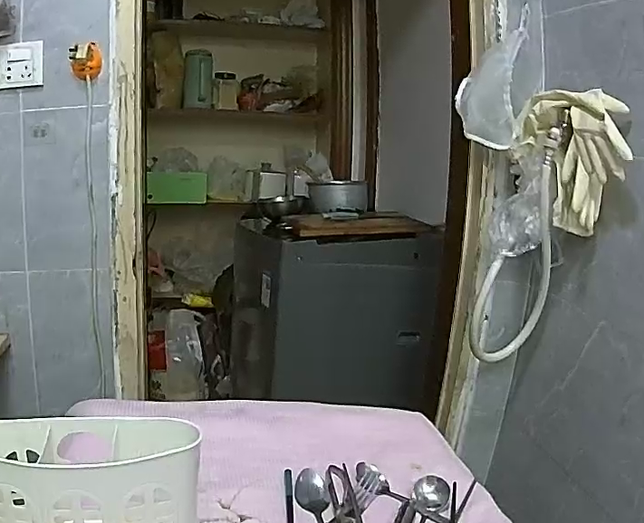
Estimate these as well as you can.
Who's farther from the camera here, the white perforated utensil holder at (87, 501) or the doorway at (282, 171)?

the doorway

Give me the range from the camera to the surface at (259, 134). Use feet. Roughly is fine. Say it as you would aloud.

eight feet

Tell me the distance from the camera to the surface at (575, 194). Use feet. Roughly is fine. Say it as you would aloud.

three feet

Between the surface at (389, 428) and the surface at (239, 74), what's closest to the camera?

the surface at (389, 428)

